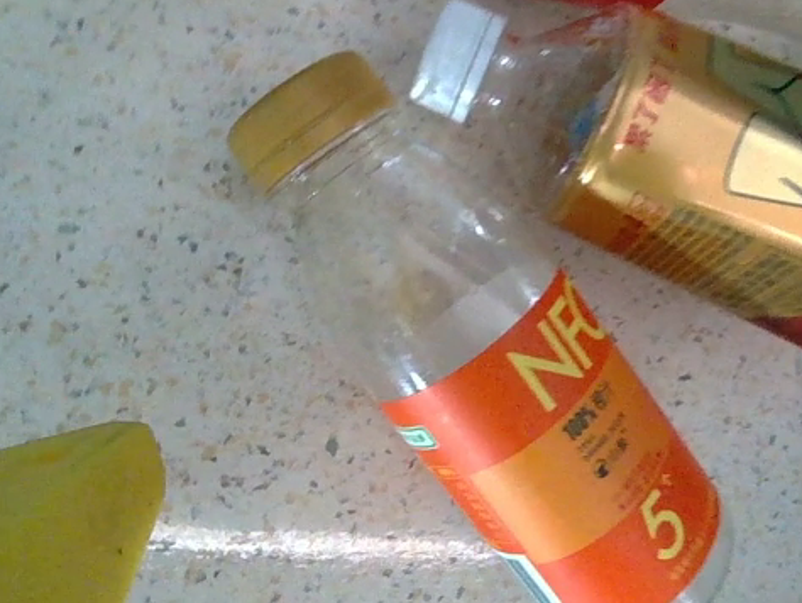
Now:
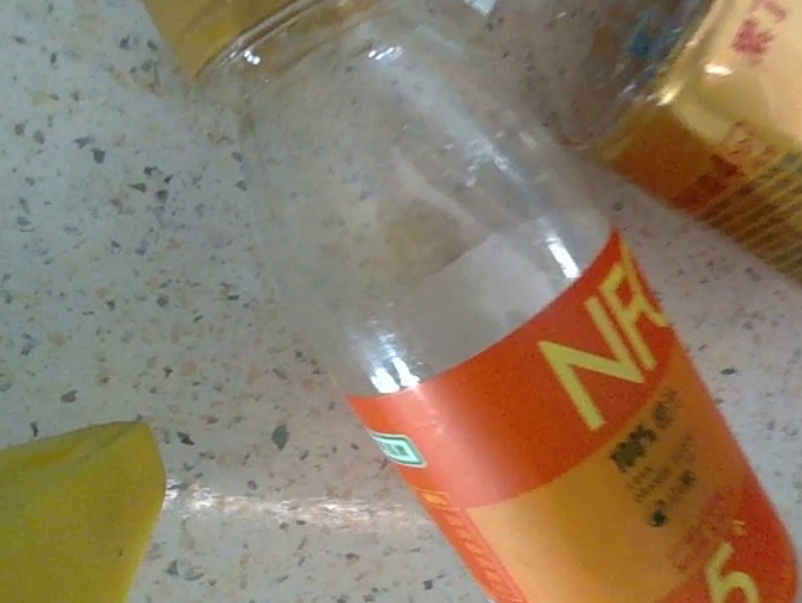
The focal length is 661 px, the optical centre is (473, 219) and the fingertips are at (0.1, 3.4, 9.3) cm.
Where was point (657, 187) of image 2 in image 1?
[593, 238]
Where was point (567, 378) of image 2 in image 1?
[528, 377]
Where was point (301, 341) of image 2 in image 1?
[343, 371]
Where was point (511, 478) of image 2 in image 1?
[497, 449]
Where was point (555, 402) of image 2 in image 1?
[521, 394]
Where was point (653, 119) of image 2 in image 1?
[580, 193]
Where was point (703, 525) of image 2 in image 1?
[636, 477]
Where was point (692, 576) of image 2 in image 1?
[631, 513]
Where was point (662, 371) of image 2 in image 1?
[598, 369]
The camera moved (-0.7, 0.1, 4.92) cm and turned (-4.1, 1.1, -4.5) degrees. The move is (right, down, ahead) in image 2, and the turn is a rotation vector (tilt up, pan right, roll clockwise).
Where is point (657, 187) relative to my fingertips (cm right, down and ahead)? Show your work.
Match in image 1: (593, 238)
Lens distortion: small
With the camera's turn undone = (593, 238) rotated by (4.1, -1.1, 4.5) degrees = (580, 200)
Parallax in x = 580 - 657 = -77 px
Pixels from centre = 580 - 473 = 107 px
Depth = (focal length · move right - pixels from centre · move ahead) / parallax = (661 · (-0.7) - 107 · 4.92) / (-77) = (-462.7 - 526.44) / (-77) = -989.14 / (-77) = 12.8 cm
Right of the camera = (x - centre x) · depth / focal length = (657 - 473) · 12.8 / 661 = 3.6 cm
Down from the camera = (y - centre y) · depth / focal length = (187 - 219) · 12.8 / 661 = -0.6 cm
Offset = (right, down, depth) - fingertips = (3.6, -0.6, 12.8) - (0.1, 3.4, 9.3) = (3.5, -4.0, 3.5) cm
Is that point where the fingertips would close? no
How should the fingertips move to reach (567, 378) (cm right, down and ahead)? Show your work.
Match in image 1: (528, 377)
Lens distortion: small
With the camera's turn undone = (528, 377) rotated by (4.1, -1.1, 4.5) degrees = (504, 331)
Parallax in x = 504 - 567 = -63 px
Pixels from centre = 504 - 473 = 31 px
Depth = (focal length · move right - pixels from centre · move ahead) / parallax = (661 · (-0.7) - 31 · 4.92) / (-63) = (-462.7 - 152.52) / (-63) = -615.22 / (-63) = 9.8 cm
Right of the camera = (x - centre x) · depth / focal length = (567 - 473) · 9.8 / 661 = 1.4 cm
Down from the camera = (y - centre y) · depth / focal length = (378 - 219) · 9.8 / 661 = 2.4 cm
Offset = (right, down, depth) - fingertips = (1.4, 2.4, 9.8) - (0.1, 3.4, 9.3) = (1.3, -1.0, 0.5) cm
Is that point where the fingertips would close? maybe
